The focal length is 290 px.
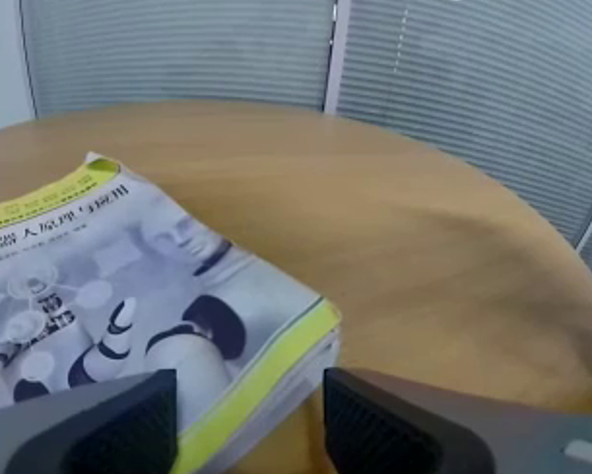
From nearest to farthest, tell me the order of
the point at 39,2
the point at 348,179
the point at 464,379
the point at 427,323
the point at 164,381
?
the point at 164,381 < the point at 464,379 < the point at 427,323 < the point at 348,179 < the point at 39,2

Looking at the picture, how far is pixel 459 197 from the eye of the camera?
359mm

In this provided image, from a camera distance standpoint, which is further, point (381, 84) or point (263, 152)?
point (381, 84)

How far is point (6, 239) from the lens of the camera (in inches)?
5.58

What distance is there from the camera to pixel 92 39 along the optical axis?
0.688 metres

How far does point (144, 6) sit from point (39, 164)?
698mm

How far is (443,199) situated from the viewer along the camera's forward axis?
34.3cm

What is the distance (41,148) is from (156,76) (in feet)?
1.871

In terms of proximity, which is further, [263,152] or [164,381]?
[263,152]

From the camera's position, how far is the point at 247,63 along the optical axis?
0.751 metres

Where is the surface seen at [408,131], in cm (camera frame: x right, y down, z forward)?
(33.7, -30.9, 82.6)

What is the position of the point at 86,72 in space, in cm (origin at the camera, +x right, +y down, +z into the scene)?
(-68.4, -55.8, 74.5)

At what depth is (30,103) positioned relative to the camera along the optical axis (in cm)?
76.9

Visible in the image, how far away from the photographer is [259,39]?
0.715m

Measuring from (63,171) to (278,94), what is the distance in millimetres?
665

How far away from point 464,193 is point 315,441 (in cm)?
36.9

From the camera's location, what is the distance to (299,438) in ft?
0.355

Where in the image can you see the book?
(99, 302)
